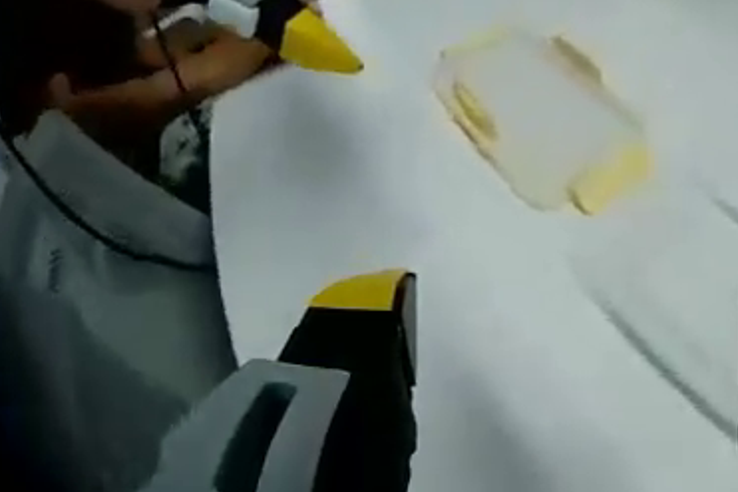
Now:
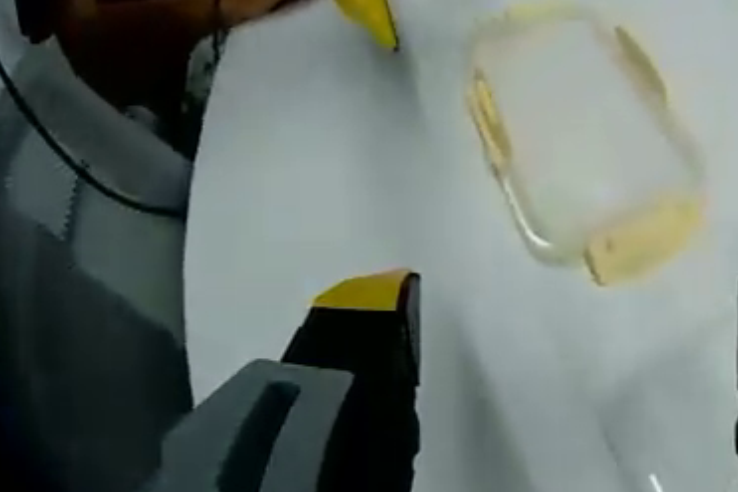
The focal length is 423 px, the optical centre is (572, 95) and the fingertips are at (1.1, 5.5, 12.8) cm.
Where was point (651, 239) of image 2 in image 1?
[616, 184]
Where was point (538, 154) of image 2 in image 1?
[513, 137]
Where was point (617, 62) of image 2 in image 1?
[561, 61]
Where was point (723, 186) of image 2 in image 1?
[663, 138]
